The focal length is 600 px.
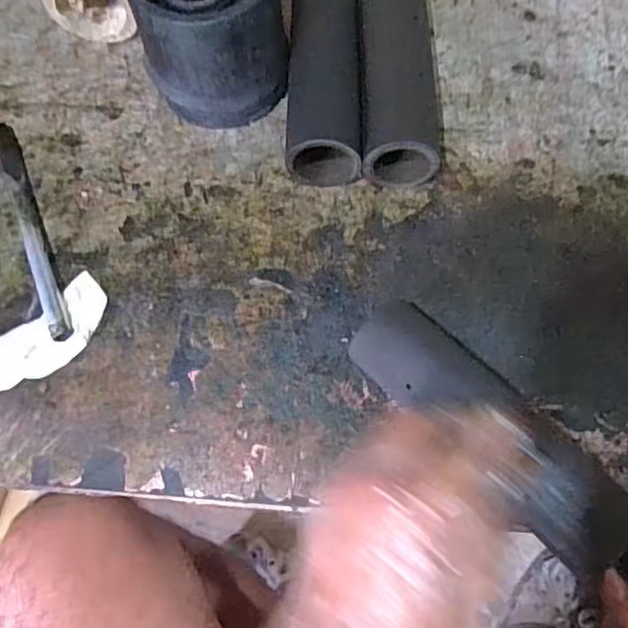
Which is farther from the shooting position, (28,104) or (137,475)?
(28,104)

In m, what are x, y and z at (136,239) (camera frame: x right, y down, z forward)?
(-0.128, -0.054, 0.436)

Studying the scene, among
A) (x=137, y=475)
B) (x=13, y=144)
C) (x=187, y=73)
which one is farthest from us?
(x=13, y=144)

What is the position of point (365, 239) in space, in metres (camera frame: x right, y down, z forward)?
(0.038, -0.054, 0.434)

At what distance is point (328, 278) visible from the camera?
42.4cm

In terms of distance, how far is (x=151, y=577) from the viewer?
44.3 centimetres

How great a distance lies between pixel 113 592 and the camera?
1.382 feet

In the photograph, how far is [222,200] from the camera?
0.447 meters

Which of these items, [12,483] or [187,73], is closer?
[12,483]

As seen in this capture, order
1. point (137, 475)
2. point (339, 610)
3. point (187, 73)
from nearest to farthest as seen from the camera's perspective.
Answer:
point (339, 610) < point (137, 475) < point (187, 73)

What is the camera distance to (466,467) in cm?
25.4

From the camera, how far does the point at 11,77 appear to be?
0.496 meters

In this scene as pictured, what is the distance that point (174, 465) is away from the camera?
37.9 centimetres

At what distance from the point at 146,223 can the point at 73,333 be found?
9.4cm

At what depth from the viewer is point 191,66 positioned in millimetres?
412

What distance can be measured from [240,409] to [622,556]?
22.9 centimetres

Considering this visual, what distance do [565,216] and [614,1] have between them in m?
0.219

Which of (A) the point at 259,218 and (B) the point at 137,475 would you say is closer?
(B) the point at 137,475

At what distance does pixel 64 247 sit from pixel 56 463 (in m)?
0.152

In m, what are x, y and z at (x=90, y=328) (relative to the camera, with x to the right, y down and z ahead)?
(-0.150, 0.010, 0.410)

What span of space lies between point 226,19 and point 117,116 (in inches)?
5.45

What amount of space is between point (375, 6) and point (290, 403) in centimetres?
30.1

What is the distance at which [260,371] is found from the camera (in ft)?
1.314
